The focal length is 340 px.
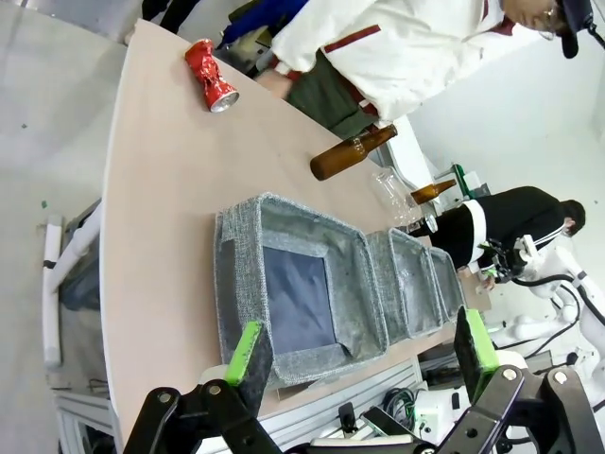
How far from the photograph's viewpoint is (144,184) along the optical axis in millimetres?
373

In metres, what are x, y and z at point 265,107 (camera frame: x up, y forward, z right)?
(0.250, 0.654, -0.075)

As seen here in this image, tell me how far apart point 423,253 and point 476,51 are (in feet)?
1.850

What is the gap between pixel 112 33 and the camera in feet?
4.682

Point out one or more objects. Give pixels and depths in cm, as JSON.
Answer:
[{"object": "red can", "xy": [209, 76], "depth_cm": 48.6}]

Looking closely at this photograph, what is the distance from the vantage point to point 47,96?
1087 millimetres

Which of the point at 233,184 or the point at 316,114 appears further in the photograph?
the point at 316,114

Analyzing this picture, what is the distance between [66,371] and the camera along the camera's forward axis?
880mm

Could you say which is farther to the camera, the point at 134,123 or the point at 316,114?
the point at 316,114

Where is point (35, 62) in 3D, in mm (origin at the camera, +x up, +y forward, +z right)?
(752, 1047, -1187)

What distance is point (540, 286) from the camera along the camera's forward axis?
37.77 inches

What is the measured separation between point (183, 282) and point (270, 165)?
11.47 inches

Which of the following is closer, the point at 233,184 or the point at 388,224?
the point at 233,184

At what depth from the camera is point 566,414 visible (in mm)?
62

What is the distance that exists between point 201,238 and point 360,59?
609 mm

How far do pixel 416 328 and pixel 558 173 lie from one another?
2346 millimetres

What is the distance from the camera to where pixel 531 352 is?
6.066ft

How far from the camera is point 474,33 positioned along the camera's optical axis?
2.238 feet
